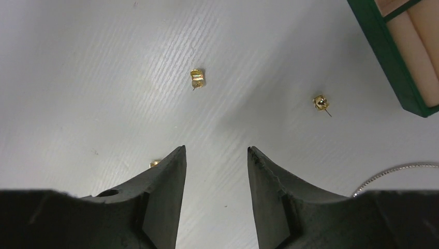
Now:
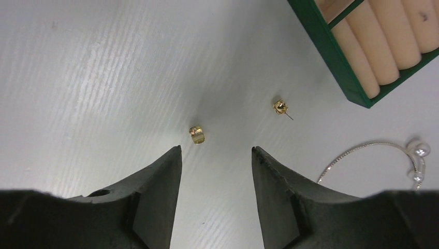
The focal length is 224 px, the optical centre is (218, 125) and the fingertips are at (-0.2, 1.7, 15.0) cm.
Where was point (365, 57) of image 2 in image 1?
[427, 58]
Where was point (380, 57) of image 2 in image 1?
out of view
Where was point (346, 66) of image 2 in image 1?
[400, 65]
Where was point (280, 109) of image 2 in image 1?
[321, 105]
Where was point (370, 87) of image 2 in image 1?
[430, 94]
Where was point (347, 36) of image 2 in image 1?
[405, 32]
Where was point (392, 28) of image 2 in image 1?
out of view
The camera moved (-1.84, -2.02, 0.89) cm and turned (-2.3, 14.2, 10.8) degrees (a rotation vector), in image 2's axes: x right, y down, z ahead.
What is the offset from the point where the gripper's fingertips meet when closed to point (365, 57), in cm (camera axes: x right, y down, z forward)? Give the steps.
In image 1: (427, 58)
Lens distortion: small
With the camera's turn undone = (427, 58) rotated by (2.3, -14.2, -10.8) degrees = (330, 32)
Disparity in x = 330 − 365 = -35 px
Pixels from centre = 330 − 218 = 112 px
Depth = (focal length × move right − pixels from centre × move ahead) / disparity = (224 × (-1.84) − 112 × 0.89) / (-35) = (-412.16 − 99.68) / (-35) = -511.84 / (-35) = 14.6 cm
Right of the camera = (x − centre x) × depth / focal length = (365 − 218) × 14.6 / 224 = 9.6 cm
Down from the camera = (y − centre y) × depth / focal length = (57 − 125) × 14.6 / 224 = -4.4 cm
From the fingertips = (right, down, depth) − fingertips = (9.6, -4.4, 14.6) − (-0.2, 1.7, 15.0) = (9.8, -6.1, -0.4) cm
Would closing now pinch that exact spot? no
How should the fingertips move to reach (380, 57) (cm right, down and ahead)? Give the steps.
In image 1: out of view, so can't triangulate
Depth ≈ 14.8 cm
Right of the camera = (x − centre x) × depth / focal length = (380 − 218) × 14.8 / 224 = 10.7 cm
Down from the camera = (y − centre y) × depth / focal length = (57 − 125) × 14.8 / 224 = -4.5 cm
From the fingertips = (right, down, depth) − fingertips = (10.7, -4.5, 14.8) − (-0.2, 1.7, 15.0) = (10.9, -6.2, -0.2) cm
Would closing now pinch that exact spot? no
